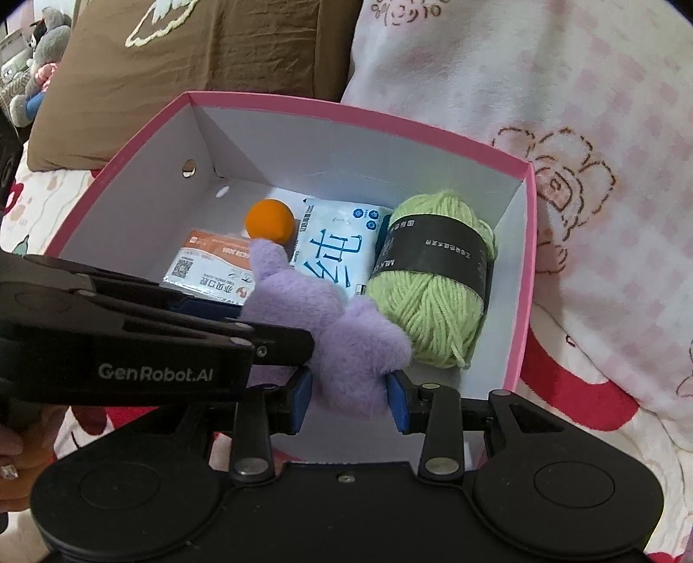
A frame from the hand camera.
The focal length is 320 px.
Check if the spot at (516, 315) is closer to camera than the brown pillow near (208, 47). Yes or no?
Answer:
Yes
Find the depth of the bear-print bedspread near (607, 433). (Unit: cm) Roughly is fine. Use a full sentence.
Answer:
The bear-print bedspread near (607, 433) has a depth from the camera of 19cm.
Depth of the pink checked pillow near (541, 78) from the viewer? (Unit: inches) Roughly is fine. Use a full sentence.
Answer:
Along the camera's viewing axis, the pink checked pillow near (541, 78) is 5in out.
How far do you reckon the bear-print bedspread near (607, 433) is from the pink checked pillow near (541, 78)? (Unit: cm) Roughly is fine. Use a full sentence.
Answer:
A straight line from the bear-print bedspread near (607, 433) to the pink checked pillow near (541, 78) would be 27cm long.
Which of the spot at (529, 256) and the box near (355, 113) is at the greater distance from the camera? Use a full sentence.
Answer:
Between the spot at (529, 256) and the box near (355, 113), the one lying at greater depth is the box near (355, 113).
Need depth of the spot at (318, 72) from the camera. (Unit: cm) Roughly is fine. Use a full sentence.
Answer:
Along the camera's viewing axis, the spot at (318, 72) is 22cm out.
